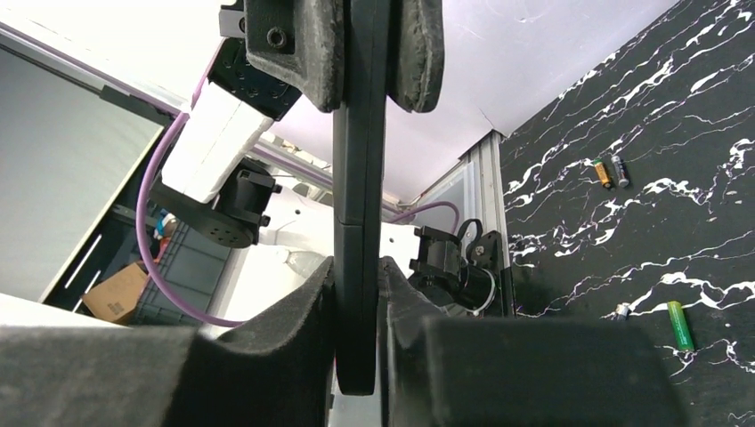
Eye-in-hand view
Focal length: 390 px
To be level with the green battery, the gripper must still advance 3.9 centimetres.
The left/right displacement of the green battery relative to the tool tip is 26.9 centimetres right.
